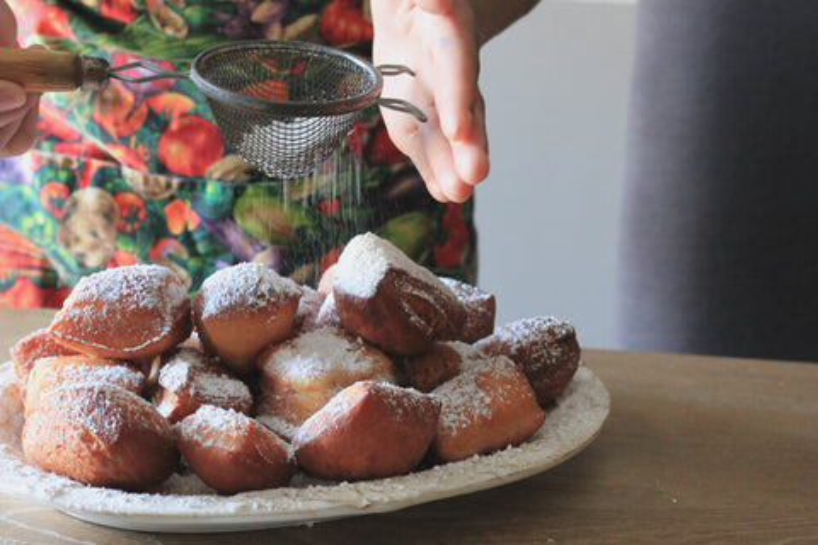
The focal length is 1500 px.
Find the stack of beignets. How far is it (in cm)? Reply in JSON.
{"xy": [283, 377], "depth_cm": 71.8}
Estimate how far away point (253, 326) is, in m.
0.726
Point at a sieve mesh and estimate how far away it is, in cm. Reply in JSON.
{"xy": [285, 101], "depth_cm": 77.6}
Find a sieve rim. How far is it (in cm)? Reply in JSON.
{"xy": [287, 104], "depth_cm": 73.4}
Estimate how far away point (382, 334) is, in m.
0.735
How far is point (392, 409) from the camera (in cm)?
68.3
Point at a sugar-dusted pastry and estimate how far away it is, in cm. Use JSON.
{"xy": [101, 438], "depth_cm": 66.8}
